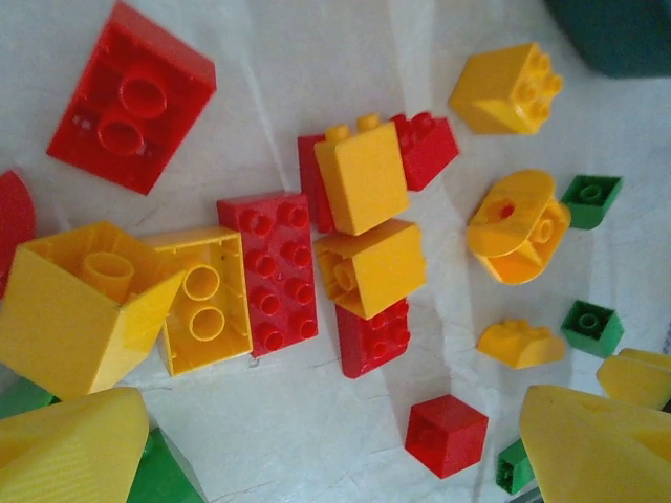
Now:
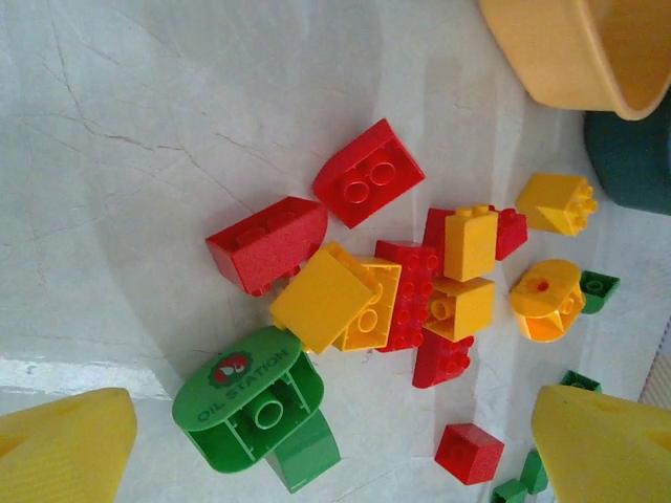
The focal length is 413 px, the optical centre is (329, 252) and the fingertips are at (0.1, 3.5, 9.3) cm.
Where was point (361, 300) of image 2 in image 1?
[98, 320]
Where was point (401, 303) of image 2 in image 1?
[260, 286]
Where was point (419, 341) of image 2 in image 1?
[313, 328]
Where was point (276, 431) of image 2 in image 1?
out of view
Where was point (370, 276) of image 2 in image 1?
[170, 262]
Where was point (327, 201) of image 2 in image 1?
[77, 161]
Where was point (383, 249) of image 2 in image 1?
[224, 213]
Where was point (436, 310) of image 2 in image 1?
[341, 279]
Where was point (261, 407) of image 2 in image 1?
out of view
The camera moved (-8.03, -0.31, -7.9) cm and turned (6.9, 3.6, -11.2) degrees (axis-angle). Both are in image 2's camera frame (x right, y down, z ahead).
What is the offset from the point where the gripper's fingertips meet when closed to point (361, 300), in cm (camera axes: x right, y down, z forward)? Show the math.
Same point in image 1: (98, 320)
Lens distortion: small
Corrected for the turn = (98, 320) rotated by (-6.9, -3.6, 11.2) degrees = (43, 324)
Parallax in x = 43 - 361 = -318 px
Pixels from centre = 43 - 329 = -286 px
Depth = (focal length * move right - pixels from centre * move ahead) / parallax = (413 * (-8.03) - (-286) * (-7.9)) / (-318) = (-3316.39 - 2259.4) / (-318) = -5575.79 / (-318) = 17.5 cm
Right of the camera = (x - centre x) * depth / focal length = (361 - 329) * 17.5 / 413 = 1.4 cm
Down from the camera = (y - centre y) * depth / focal length = (300 - 252) * 17.5 / 413 = 2.0 cm
Offset = (right, down, depth) - fingertips = (1.4, 2.0, 17.5) - (0.1, 3.5, 9.3) = (1.3, -1.5, 8.2) cm
Is that point where the fingertips would close? no
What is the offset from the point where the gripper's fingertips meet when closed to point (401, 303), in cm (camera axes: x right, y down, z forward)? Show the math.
Same point in image 1: (260, 286)
Lens distortion: small
Corrected for the turn = (260, 286) rotated by (-6.9, -3.6, 11.2) degrees = (221, 320)
Parallax in x = 221 - 401 = -180 px
Pixels from centre = 221 - 329 = -108 px
Depth = (focal length * move right - pixels from centre * move ahead) / parallax = (413 * (-8.03) - (-108) * (-7.9)) / (-180) = (-3316.39 - 853.2) / (-180) = -4169.59 / (-180) = 23.2 cm
Right of the camera = (x - centre x) * depth / focal length = (401 - 329) * 23.2 / 413 = 4.0 cm
Down from the camera = (y - centre y) * depth / focal length = (303 - 252) * 23.2 / 413 = 2.9 cm
Offset = (right, down, depth) - fingertips = (4.0, 2.9, 23.2) - (0.1, 3.5, 9.3) = (3.9, -0.6, 13.9) cm
Is that point where the fingertips would close? no
